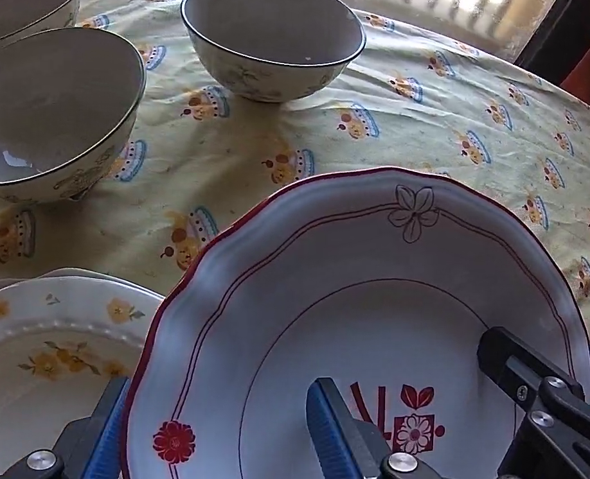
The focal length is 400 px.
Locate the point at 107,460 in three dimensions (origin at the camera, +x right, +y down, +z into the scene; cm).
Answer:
(-4.3, 5.2, 7.5)

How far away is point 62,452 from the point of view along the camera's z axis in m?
0.067

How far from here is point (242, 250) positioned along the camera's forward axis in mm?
115

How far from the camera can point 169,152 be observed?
0.252m

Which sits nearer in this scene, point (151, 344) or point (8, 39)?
point (151, 344)

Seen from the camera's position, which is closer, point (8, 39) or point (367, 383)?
point (367, 383)

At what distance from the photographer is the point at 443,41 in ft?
1.331

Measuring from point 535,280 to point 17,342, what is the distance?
226 mm

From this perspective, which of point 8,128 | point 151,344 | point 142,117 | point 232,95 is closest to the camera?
point 151,344

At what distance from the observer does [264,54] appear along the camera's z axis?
0.282m

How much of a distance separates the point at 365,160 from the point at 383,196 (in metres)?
0.162

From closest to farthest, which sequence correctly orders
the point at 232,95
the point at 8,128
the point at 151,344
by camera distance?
the point at 151,344 → the point at 8,128 → the point at 232,95

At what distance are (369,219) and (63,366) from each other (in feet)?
0.496

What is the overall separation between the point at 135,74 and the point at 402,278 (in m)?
0.172

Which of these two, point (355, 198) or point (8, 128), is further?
point (8, 128)

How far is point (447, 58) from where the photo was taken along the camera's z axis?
38.6cm

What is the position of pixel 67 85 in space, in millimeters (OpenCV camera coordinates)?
(-137, -102, 206)

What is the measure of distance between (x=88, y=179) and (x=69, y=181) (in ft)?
0.046

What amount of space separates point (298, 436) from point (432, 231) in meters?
0.087

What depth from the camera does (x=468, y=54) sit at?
0.402m

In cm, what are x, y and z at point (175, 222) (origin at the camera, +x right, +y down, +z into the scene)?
(-7.0, -1.1, 22.4)

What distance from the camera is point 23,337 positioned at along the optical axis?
146 mm

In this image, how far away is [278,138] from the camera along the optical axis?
0.276 metres
